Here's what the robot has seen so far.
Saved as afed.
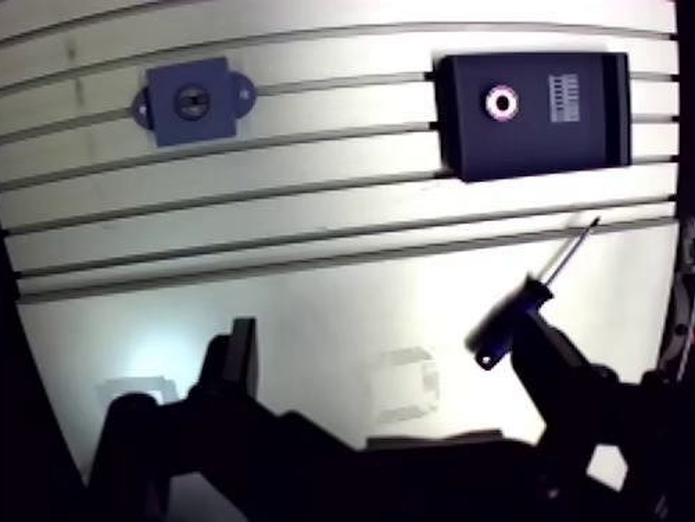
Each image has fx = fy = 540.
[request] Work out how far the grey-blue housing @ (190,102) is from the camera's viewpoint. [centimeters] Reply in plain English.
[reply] I'd say 46.7 cm.
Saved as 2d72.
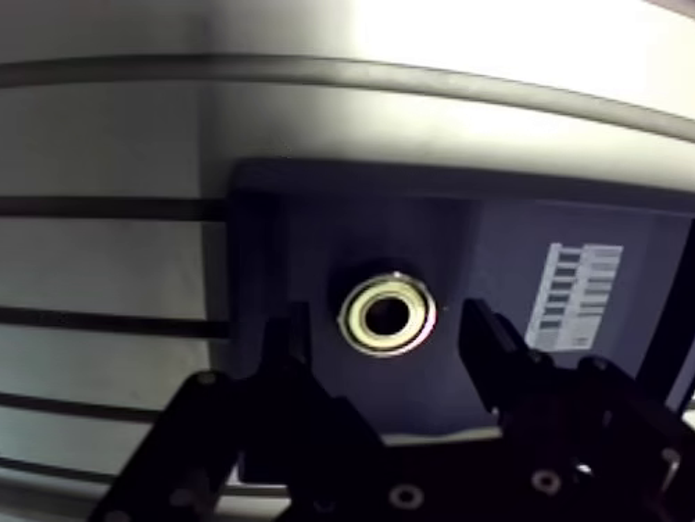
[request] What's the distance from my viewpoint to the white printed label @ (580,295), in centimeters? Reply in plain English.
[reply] 20.5 cm from the camera.
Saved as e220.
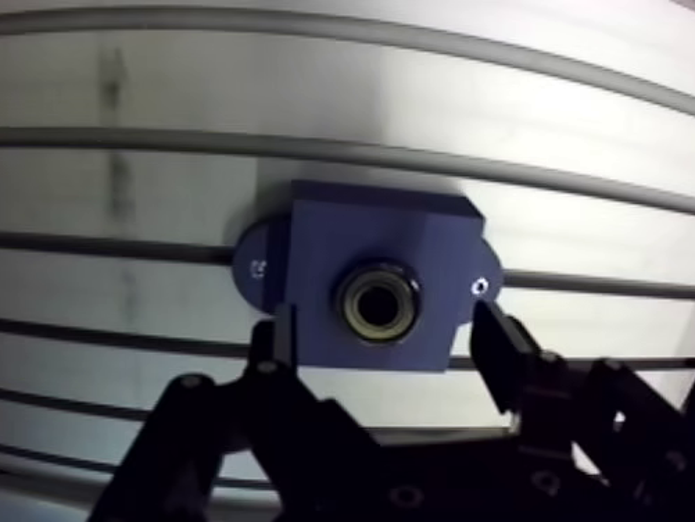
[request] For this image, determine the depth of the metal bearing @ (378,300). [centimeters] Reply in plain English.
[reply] The depth is 20.8 cm.
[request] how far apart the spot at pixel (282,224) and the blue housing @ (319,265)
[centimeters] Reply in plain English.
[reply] Around 2.4 cm.
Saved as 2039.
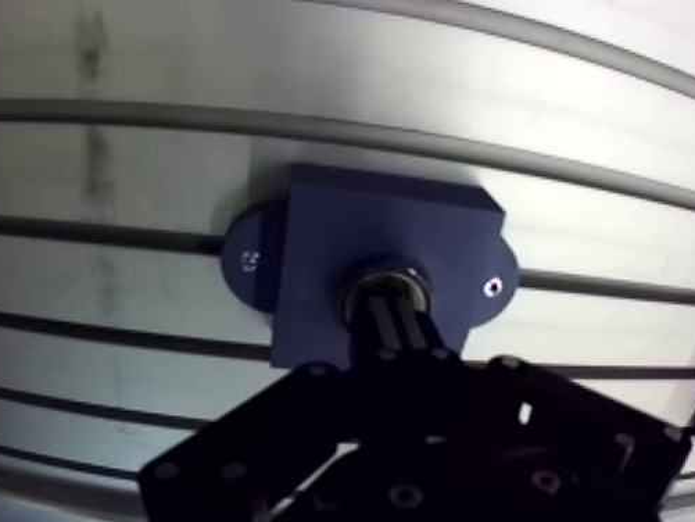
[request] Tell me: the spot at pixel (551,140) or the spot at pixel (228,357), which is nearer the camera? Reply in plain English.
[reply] The spot at pixel (551,140) is closer.
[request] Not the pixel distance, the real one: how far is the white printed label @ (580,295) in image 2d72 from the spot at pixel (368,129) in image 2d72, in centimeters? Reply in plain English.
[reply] Just about 11.0 cm.
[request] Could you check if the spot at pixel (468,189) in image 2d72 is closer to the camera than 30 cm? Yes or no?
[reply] yes
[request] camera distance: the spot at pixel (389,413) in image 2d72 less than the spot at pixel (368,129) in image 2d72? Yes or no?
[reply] no
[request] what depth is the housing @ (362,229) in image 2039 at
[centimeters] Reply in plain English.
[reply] 17.8 cm.
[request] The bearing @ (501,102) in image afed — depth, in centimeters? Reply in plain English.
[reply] Maybe 50.7 cm.
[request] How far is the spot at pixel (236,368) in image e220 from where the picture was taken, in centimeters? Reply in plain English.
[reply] Its depth is about 25.4 cm.
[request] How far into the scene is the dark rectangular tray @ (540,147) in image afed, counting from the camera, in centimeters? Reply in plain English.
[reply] Somewhere near 53.0 cm.
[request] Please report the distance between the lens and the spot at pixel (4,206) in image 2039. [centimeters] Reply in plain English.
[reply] Estimated at 18.4 cm.
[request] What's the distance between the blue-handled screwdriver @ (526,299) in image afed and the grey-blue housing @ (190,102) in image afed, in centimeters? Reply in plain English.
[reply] Best guess: 40.0 cm.
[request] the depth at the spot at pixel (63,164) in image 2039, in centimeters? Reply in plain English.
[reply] It's about 18.0 cm away.
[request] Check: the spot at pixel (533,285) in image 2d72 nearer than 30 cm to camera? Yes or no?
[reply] yes
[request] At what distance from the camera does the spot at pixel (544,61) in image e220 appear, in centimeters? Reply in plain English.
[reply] 20.5 cm, roughly.
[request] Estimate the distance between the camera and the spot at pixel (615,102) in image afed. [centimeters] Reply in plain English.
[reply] I'd estimate 50.7 cm.
